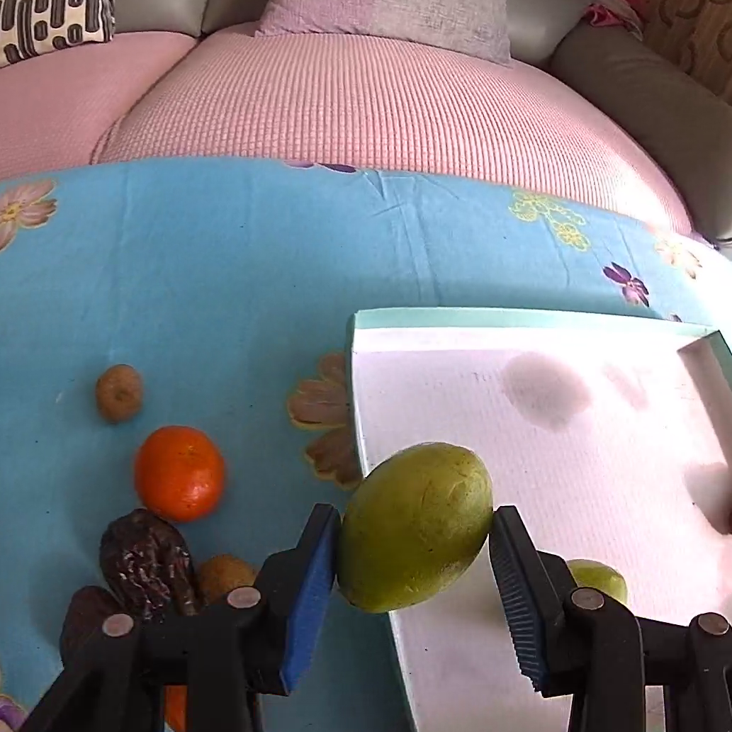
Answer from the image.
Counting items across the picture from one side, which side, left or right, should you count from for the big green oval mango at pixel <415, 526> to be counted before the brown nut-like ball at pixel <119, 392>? right
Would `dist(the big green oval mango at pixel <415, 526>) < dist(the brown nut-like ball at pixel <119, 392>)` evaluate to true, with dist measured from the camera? yes
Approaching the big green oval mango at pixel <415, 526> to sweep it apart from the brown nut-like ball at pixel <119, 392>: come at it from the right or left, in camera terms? left
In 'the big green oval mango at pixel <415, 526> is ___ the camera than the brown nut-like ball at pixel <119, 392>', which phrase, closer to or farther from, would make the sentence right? closer to
